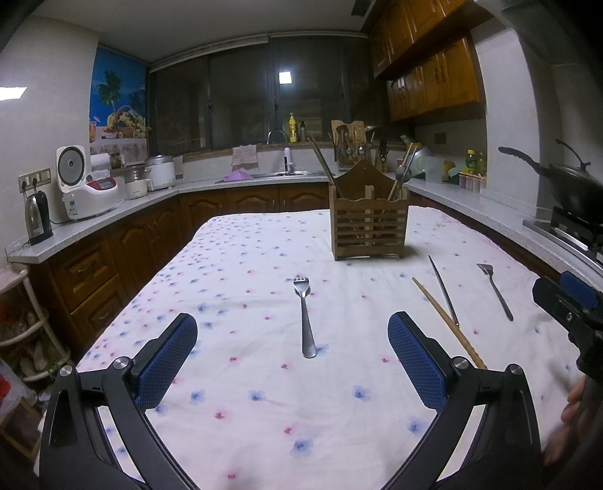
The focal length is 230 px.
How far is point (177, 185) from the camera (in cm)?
180.6
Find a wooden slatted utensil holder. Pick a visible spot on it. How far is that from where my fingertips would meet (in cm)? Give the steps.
Where the fingertips would meet: pixel (290, 308), depth ≈ 13.1 cm
Wooden slatted utensil holder: pixel (369, 227), depth ≈ 40.8 cm
Ahead = object depth - fingertip depth = 40.8 - 13.1 = 27.7 cm
Right of the fingertips ≈ 14.5 cm
Down from the fingertips ≈ -7.3 cm
Distance = sqrt(ahead^2 + right^2 + down^2) = sqrt(27.7^2 + 14.5^2 + (-7.3)^2) = 32.1 cm
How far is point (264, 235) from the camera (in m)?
0.579
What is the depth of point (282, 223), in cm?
66.2
